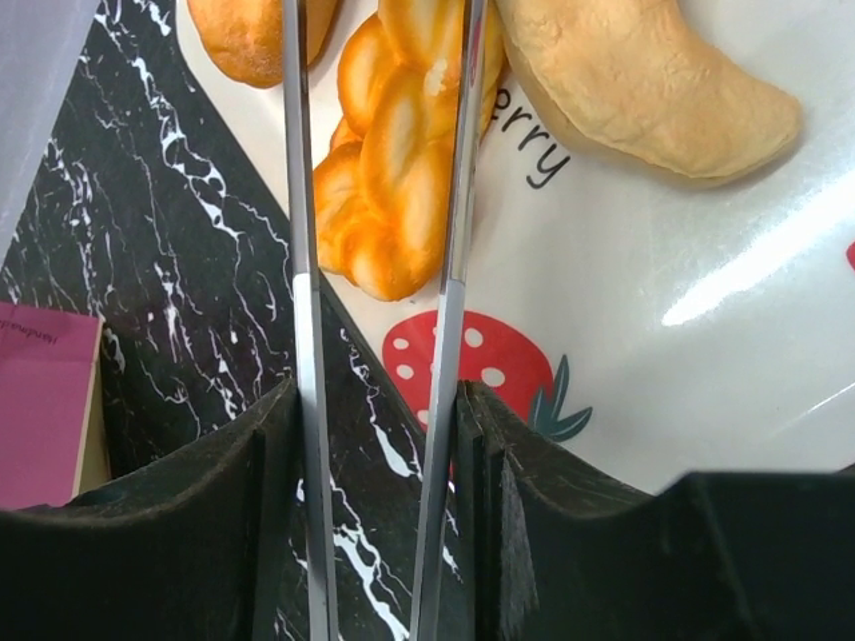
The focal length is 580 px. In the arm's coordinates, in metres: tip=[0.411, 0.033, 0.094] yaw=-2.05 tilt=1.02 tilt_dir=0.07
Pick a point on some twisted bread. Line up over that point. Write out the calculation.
Twisted bread: at (380, 180)
Spot straight below the gripper: (522, 362)
Gap right in the picture ≈ -0.041 m
Gap up in the picture ≈ 0.066 m
Picture right, in the arm's axes = (cos(yaw), sin(yaw)) = (cos(-2.05), sin(-2.05)) = (-0.461, -0.887)
Picture up, in the arm's axes = (-sin(yaw), cos(yaw)) = (0.887, -0.461)
Move = gap right · picture right + gap up · picture up = -0.041 · (-0.461, -0.887) + 0.066 · (0.887, -0.461) = (0.077, 0.006) m
Goal = tip + move = (0.411, 0.033) + (0.077, 0.006) = (0.488, 0.039) m
Length of the move = √(0.077² + 0.006²) = 0.077 m
Lined up before the move (within 0.02 m)? 0.077 ≥ 0.02, so no
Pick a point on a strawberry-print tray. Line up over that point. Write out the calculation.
Strawberry-print tray: at (727, 327)
Spot straight below the gripper: (522, 362)
Gap right in the picture ≈ 0.066 m
Gap up in the picture ≈ 0.015 m
Picture right, in the arm's axes = (cos(yaw), sin(yaw)) = (cos(-2.05), sin(-2.05)) = (-0.461, -0.887)
Picture up, in the arm's axes = (-sin(yaw), cos(yaw)) = (0.887, -0.461)
Move = gap right · picture right + gap up · picture up = 0.066 · (-0.461, -0.887) + 0.015 · (0.887, -0.461) = (-0.017, -0.065) m
Goal = tip + move = (0.411, 0.033) + (-0.017, -0.065) = (0.394, -0.032) m
Length of the move = √((-0.017)² + (-0.065)²) = 0.067 m
Lined up before the move (within 0.02 m)? 0.067 ≥ 0.02, so no
